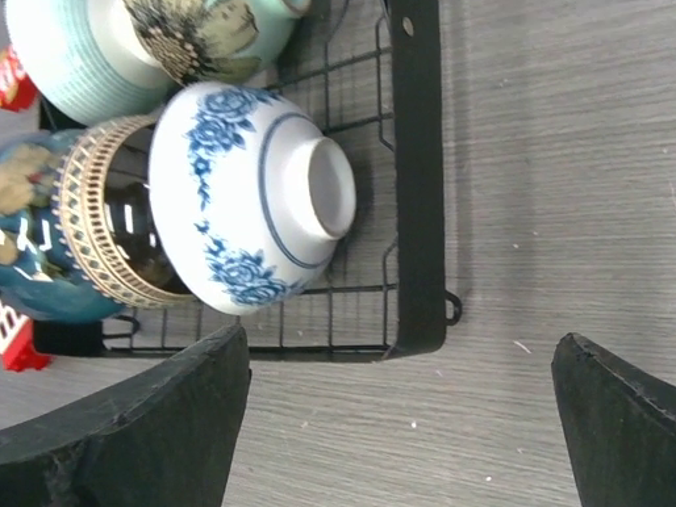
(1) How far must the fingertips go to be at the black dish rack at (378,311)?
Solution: Something like 178 millimeters.
